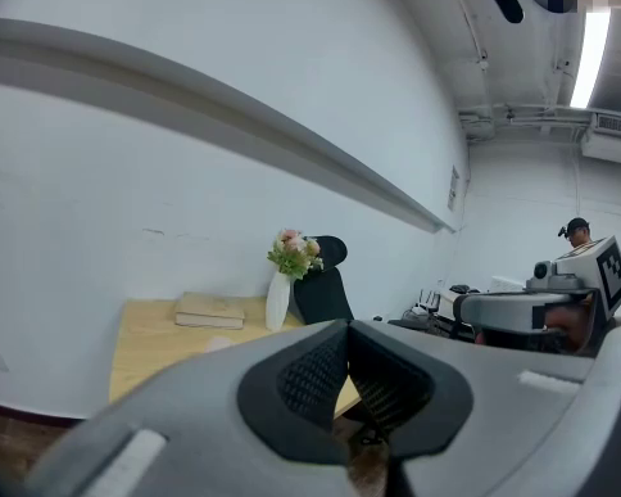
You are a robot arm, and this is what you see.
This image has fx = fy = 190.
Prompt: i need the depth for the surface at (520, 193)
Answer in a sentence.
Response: From the lens, the surface at (520, 193) is about 1.97 metres away.

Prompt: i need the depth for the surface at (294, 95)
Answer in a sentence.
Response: From the lens, the surface at (294, 95) is about 0.63 metres away.

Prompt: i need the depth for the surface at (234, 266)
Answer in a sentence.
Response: From the lens, the surface at (234, 266) is about 0.85 metres away.

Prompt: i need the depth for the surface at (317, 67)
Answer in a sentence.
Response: From the lens, the surface at (317, 67) is about 0.65 metres away.

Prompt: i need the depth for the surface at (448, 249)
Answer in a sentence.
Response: From the lens, the surface at (448, 249) is about 2.80 metres away.

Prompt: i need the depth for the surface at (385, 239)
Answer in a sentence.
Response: From the lens, the surface at (385, 239) is about 1.57 metres away.

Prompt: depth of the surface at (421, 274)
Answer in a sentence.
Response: The surface at (421, 274) has a depth from the camera of 2.32 metres.

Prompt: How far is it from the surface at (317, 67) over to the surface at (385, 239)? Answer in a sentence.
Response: Between the surface at (317, 67) and the surface at (385, 239), the distance is 1.33 metres.

